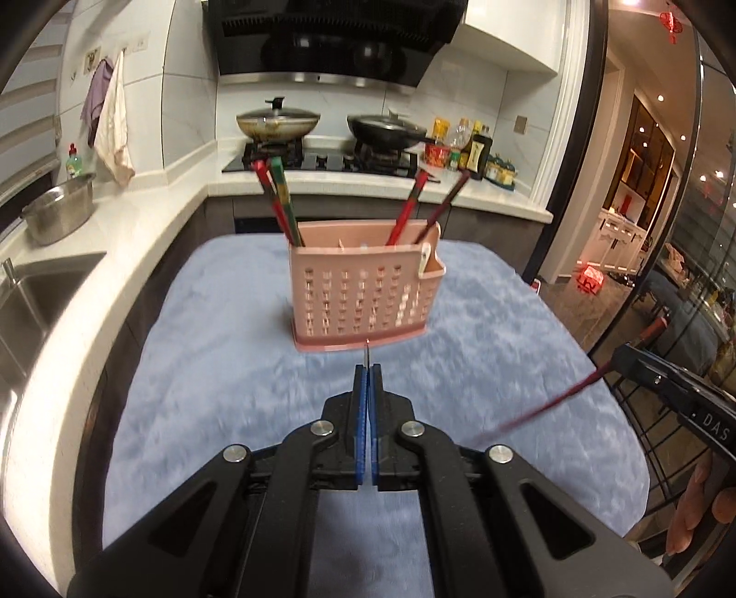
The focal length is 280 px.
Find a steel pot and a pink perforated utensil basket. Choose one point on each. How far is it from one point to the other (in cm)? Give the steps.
Steel pot: at (277, 123), depth ≈ 76.7 cm
Pink perforated utensil basket: at (359, 291), depth ≈ 31.0 cm
Gap across the image ≈ 63.8 cm
Depth gap = 76.7 - 31.0 = 45.7 cm
Distance = √(gap across the image² + depth gap²) = √(63.8² + 45.7²) = 78.5 cm
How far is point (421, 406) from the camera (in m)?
0.300
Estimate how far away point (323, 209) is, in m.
0.825
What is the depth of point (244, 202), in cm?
74.8
